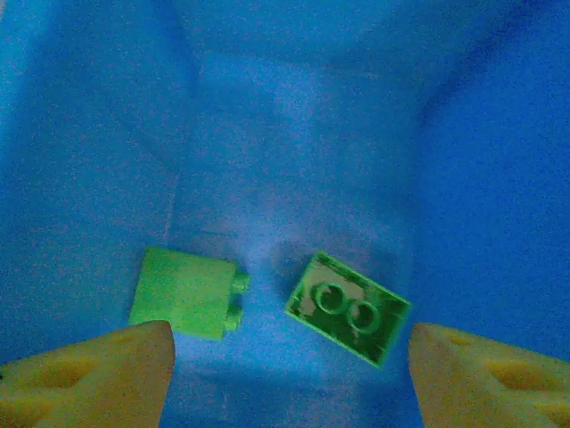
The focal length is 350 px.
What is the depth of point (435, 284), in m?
0.154
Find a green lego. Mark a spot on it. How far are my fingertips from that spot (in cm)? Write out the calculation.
Where the fingertips would meet: pixel (289, 341), depth ≈ 9.3 cm
Green lego: pixel (341, 303), depth ≈ 15.3 cm
Forward = object depth − fingertip depth = 15.3 − 9.3 = 6.0 cm
Right of the fingertips ≈ 2.4 cm
Down from the fingertips ≈ 0.5 cm
Distance = √(forward² + right² + down²) = √(6.0² + 2.4² + 0.5²) = 6.5 cm
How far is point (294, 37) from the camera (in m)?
0.166
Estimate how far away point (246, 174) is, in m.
0.184
